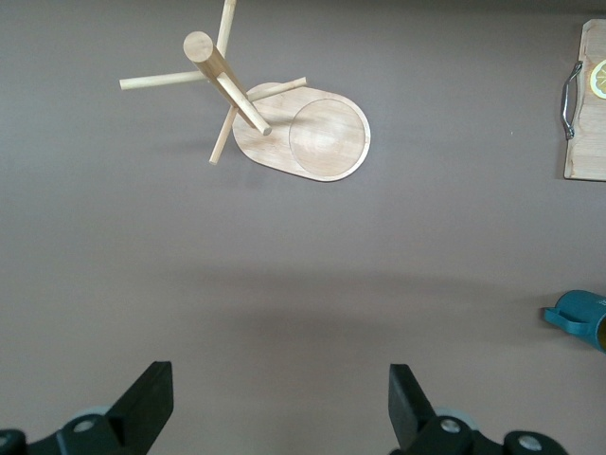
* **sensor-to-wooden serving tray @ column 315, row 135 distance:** 57.7 cm
